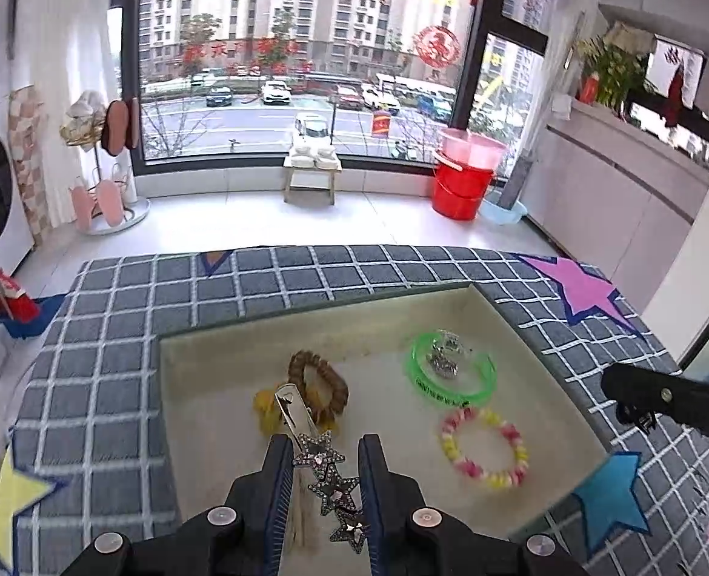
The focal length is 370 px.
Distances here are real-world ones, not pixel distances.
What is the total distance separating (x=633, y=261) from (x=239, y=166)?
1959 millimetres

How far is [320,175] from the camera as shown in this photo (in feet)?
5.984

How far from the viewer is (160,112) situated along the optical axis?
5.202 ft

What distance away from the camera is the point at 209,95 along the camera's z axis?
162.1 cm

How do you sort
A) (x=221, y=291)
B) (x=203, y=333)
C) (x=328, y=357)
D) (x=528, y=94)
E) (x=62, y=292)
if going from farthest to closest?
(x=528, y=94), (x=62, y=292), (x=221, y=291), (x=328, y=357), (x=203, y=333)

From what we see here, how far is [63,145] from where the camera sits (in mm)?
1226

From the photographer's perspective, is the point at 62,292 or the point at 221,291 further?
the point at 62,292

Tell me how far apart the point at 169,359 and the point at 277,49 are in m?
1.830

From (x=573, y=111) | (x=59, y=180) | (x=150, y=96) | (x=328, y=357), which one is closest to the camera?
(x=328, y=357)

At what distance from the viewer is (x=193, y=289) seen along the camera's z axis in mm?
337

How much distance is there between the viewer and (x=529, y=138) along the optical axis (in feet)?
6.371

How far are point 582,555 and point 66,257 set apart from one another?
5.859 ft

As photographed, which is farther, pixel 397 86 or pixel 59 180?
pixel 397 86

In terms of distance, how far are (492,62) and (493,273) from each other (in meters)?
1.937

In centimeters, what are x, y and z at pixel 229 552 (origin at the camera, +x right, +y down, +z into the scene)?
(-2.5, 5.4, 6.0)

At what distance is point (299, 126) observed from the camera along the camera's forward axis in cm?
184.6

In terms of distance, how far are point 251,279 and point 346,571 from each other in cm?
27.7

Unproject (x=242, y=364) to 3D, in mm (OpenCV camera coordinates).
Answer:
(-84, 56, 267)

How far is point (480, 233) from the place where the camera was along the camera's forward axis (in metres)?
1.890

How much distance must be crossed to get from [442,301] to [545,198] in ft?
6.478

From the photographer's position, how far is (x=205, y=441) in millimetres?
212

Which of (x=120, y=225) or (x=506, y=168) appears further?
(x=506, y=168)

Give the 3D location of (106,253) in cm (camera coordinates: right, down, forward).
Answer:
(-101.3, -18.4, 130.6)
